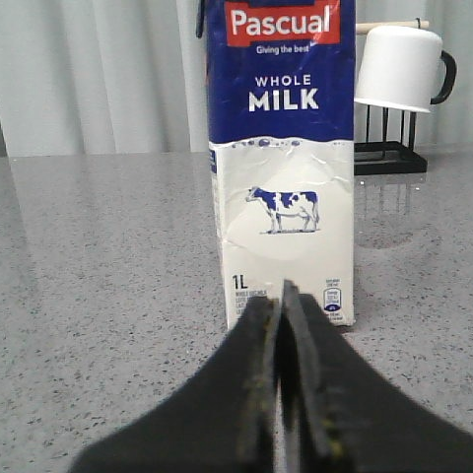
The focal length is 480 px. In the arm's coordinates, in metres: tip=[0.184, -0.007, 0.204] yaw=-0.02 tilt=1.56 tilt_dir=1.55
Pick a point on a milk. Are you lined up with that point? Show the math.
Milk: pixel (280, 56)
Spot straight below the gripper: below the image
Offset right in the image ≈ 0.003 m
Offset up in the image ≈ 0.154 m
Image right, in the arm's axes = (cos(yaw), sin(yaw)) = (cos(-0.02), sin(-0.02)) = (1.000, -0.020)
Image up, in the arm's axes = (-sin(yaw), cos(yaw)) = (0.020, 1.000)
Move = offset right * image right + offset up * image up = 0.003 * (1.000, -0.020) + 0.154 * (0.020, 1.000) = (0.006, 0.154) m
New position = tip + move = (0.184, -0.007) + (0.006, 0.154) = (0.190, 0.147) m
Distance to move = sqrt(0.006^2 + 0.154^2) = 0.154 m
Lined up (within 0.02 m)? 0.154 >= 0.02, so no
